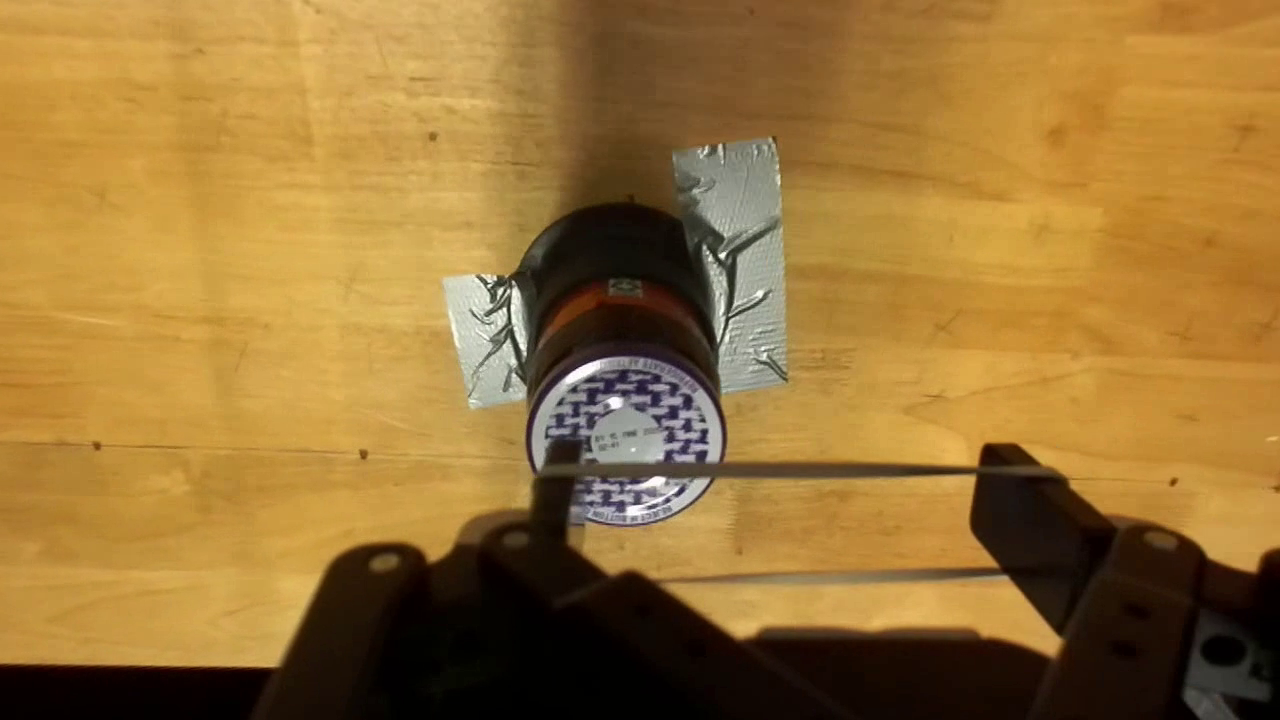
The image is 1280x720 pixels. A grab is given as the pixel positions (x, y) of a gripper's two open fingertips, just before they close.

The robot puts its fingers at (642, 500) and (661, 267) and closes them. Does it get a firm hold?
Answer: Yes

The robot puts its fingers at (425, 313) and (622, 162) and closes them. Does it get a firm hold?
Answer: No

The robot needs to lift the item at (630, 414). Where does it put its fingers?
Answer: [[558, 478], [753, 336]]

